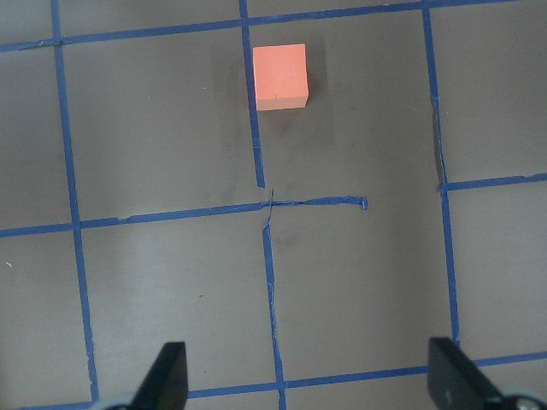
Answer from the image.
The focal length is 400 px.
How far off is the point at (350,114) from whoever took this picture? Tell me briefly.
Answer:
The depth of the point at (350,114) is 0.518 metres.
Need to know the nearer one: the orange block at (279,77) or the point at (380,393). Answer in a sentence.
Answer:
Between the point at (380,393) and the orange block at (279,77), the nearer to the camera turns out to be the orange block at (279,77).
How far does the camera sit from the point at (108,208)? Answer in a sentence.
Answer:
Looking through the camera, the point at (108,208) is about 0.518 metres away.
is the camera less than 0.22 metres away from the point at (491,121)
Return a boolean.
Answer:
False
